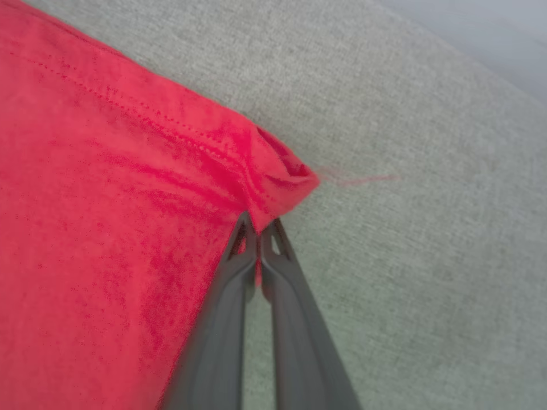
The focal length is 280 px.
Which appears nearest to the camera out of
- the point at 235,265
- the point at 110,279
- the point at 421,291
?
the point at 235,265

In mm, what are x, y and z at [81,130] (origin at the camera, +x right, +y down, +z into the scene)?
(-72, -28, 99)

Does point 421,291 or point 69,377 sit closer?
point 69,377

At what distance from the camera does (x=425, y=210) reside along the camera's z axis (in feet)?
0.40

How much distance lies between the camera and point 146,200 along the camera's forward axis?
0.10 m

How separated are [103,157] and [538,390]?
0.22m

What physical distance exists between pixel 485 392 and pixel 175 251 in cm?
15.0

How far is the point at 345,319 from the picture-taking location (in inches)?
4.49

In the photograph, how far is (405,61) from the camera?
5.02 inches

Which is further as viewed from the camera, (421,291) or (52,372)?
(421,291)

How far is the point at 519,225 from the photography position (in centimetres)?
13.2

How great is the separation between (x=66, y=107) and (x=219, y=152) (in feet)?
0.20

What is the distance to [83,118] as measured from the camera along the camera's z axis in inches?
3.92

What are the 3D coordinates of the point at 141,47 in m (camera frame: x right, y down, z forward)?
(-0.051, -0.061, 0.104)

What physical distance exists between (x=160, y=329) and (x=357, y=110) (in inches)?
4.62

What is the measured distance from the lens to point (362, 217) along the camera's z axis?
11.6 cm

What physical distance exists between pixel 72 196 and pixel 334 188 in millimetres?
100

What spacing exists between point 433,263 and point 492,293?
3.3 cm

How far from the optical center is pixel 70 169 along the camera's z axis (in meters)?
0.10

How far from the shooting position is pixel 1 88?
0.09 m

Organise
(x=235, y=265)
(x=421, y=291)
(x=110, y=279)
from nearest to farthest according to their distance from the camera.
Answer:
1. (x=235, y=265)
2. (x=110, y=279)
3. (x=421, y=291)

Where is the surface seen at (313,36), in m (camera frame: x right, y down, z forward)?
(0.017, -0.072, 0.119)

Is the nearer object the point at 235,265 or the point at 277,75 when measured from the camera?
the point at 235,265
